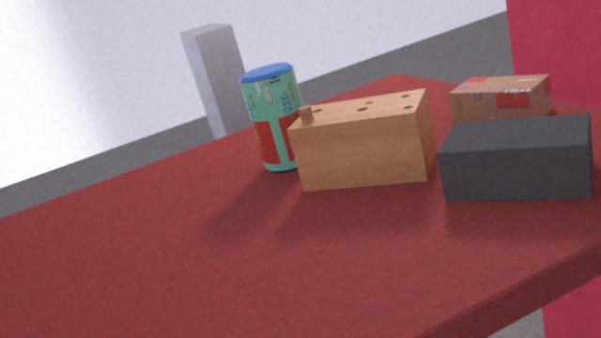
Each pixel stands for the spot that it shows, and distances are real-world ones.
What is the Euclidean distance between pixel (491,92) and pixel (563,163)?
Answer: 19.6 cm
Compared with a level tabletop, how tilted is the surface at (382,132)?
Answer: 90 deg
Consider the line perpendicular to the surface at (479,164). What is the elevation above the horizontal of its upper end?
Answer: 0 deg
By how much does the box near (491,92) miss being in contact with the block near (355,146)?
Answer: 7.1 cm
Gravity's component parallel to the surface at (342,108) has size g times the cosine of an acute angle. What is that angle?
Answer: 90 deg
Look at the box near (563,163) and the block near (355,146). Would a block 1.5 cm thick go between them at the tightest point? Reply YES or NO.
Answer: YES
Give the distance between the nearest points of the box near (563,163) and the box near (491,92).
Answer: 9.5 cm
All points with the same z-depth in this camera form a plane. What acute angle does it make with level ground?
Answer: 69 deg
